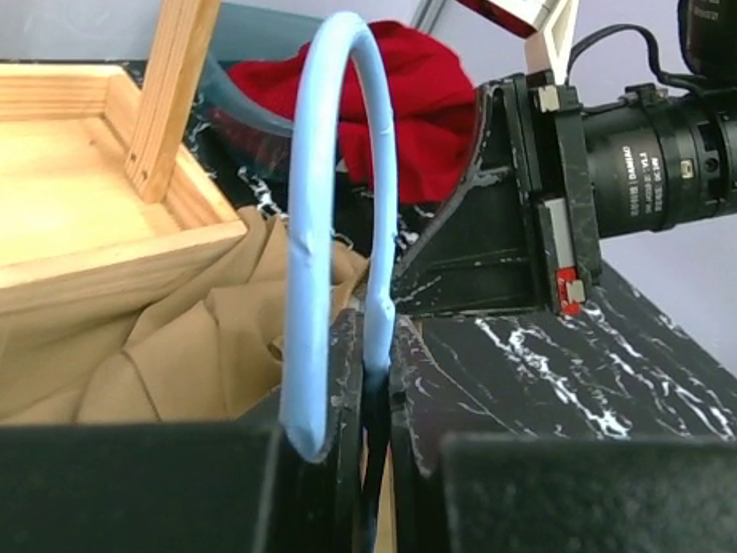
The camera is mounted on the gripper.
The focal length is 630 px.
Distance to the spot at [187, 317] exceeds distance to the spot at [555, 269] by how much?
around 13.6 cm
Work out how far the spot at [67, 168] is from the camera's viewpoint.
around 51.9 cm
What distance is there between the spot at [555, 269] and the spot at [187, 317]?
around 23.4 cm
Which object lies further away from the lens, the spot at [69, 403] or the spot at [248, 224]?
the spot at [248, 224]
what depth is the spot at [672, 159] at
around 24.4 cm
what is distance of the spot at [537, 111] to the camera
around 24.4 cm
If you measured straight from the spot at [537, 111] to the spot at [248, 224] with a ruler, what would you get?
around 30.6 cm
